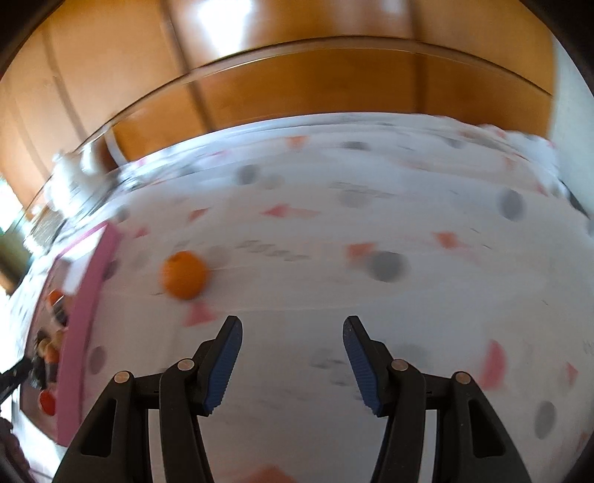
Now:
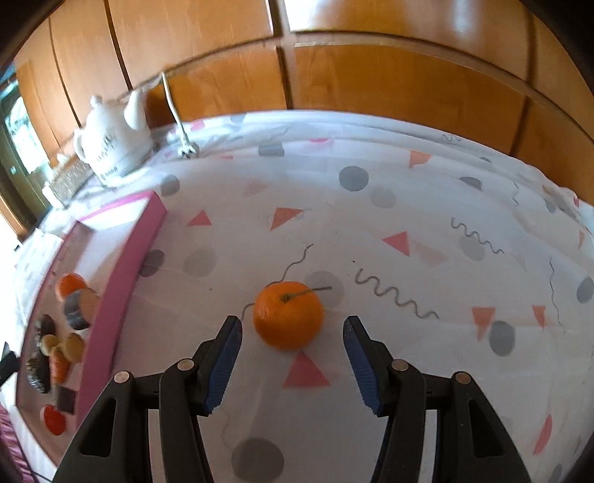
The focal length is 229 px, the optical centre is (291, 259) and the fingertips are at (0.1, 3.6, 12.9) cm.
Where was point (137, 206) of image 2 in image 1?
[97, 233]
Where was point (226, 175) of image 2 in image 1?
[158, 196]
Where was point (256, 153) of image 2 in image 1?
[179, 174]
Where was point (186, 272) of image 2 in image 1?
[133, 269]
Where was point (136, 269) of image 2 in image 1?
[101, 276]
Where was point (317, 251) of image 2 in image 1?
[216, 233]
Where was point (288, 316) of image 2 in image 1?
[178, 272]
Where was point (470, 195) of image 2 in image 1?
[354, 157]
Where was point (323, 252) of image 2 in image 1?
[220, 233]
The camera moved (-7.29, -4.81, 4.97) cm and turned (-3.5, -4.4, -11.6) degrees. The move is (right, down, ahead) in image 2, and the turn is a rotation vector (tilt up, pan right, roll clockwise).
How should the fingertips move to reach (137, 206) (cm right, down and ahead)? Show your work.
Match in image 1: (97, 233)
Lens distortion: too large to triangulate
Estimated depth ≈ 21.9 cm
Right of the camera ≈ -18.1 cm
Down from the camera ≈ -6.3 cm
Offset = (right, down, depth) − fingertips = (-18.1, -6.3, 21.9) − (0.1, 3.6, 12.9) = (-18.2, -9.9, 9.0) cm
Between the fingers? no
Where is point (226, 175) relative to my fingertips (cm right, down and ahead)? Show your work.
Match in image 1: (158, 196)
Lens distortion: too large to triangulate
Estimated depth ≈ 23.9 cm
Right of the camera ≈ -7.3 cm
Down from the camera ≈ -9.5 cm
Offset = (right, down, depth) − fingertips = (-7.3, -9.5, 23.9) − (0.1, 3.6, 12.9) = (-7.4, -13.1, 11.0) cm
Between the fingers? no
